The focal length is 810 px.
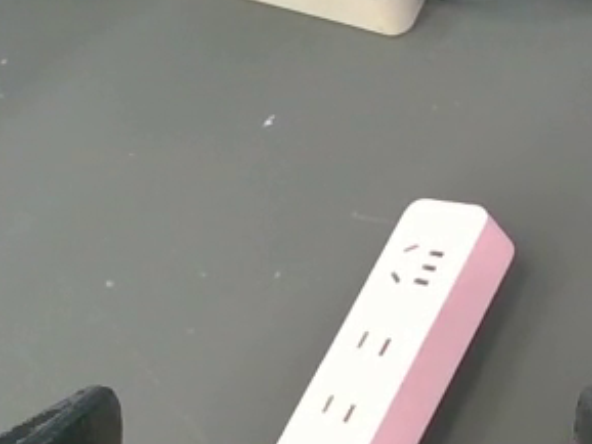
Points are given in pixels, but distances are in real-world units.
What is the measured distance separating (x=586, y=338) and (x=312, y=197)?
13.7 centimetres

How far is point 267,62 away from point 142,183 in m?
0.085

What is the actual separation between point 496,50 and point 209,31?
14.5cm

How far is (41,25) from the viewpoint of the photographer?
452 millimetres

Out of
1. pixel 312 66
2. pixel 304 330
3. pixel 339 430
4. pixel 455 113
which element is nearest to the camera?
pixel 339 430

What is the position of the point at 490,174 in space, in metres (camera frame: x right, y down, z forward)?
(0.087, -0.021, 0.354)

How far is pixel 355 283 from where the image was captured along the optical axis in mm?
350

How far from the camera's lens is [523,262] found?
0.334m

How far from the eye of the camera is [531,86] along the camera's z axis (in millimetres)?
367

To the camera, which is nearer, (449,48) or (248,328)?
(248,328)

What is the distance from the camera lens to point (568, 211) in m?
0.339

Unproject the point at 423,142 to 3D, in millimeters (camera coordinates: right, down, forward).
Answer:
(59, -36, 369)

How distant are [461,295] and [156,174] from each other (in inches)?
6.69

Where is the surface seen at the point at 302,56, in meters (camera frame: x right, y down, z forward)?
(0.004, -0.080, 0.404)

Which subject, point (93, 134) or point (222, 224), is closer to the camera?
point (222, 224)

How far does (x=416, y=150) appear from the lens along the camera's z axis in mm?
368

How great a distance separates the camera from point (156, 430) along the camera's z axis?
34.5 centimetres

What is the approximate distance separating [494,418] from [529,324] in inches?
1.66

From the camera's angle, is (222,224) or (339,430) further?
(222,224)

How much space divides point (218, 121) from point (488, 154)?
5.18 inches

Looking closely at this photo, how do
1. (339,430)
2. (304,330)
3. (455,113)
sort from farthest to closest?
(455,113), (304,330), (339,430)

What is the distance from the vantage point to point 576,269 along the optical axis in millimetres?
328

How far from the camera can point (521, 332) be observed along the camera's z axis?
0.323 meters
